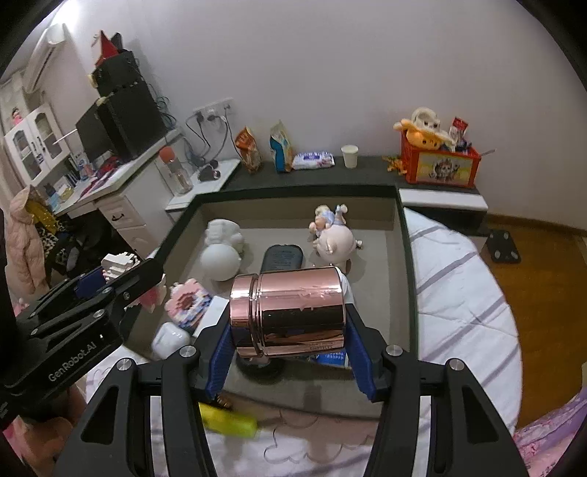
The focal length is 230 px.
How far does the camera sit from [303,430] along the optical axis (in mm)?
147

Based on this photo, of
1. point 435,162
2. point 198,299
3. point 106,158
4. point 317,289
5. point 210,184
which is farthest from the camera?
point 106,158

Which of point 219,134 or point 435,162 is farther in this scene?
point 219,134

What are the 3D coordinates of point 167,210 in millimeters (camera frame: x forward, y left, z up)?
(1023, 621, 208)

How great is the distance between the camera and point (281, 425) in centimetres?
15.4

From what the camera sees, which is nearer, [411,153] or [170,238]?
[170,238]

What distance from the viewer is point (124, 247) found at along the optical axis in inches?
61.39

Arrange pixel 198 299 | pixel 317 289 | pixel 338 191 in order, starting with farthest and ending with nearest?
pixel 338 191 > pixel 198 299 > pixel 317 289

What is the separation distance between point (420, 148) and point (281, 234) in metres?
0.72

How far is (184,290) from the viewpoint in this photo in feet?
0.76

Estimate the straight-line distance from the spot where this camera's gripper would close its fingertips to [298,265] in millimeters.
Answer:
119

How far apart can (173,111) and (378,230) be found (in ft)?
4.22

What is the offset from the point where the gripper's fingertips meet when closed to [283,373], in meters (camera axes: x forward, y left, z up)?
(0.055, 0.007, -0.073)

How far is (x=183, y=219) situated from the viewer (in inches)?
11.53

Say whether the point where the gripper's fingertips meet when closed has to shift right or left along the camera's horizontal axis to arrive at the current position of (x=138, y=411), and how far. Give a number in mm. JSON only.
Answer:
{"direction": "left", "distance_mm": 50}

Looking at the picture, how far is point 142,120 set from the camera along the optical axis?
2.660 ft

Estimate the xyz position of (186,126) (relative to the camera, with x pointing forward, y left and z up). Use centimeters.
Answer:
(102.5, 57.4, 69.8)

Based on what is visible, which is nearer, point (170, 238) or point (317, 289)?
point (317, 289)

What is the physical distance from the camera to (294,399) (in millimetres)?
166

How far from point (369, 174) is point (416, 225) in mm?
718

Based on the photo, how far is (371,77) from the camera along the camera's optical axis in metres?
0.71

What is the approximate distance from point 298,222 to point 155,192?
96.7cm

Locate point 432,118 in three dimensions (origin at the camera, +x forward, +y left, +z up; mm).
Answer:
(587, -512, 478)

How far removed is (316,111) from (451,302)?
0.99 metres

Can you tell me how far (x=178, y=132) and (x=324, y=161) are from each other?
830mm

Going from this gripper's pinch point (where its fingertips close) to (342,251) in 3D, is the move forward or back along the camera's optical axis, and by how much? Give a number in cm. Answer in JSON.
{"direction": "forward", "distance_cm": 8.4}

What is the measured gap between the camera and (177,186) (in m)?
1.03
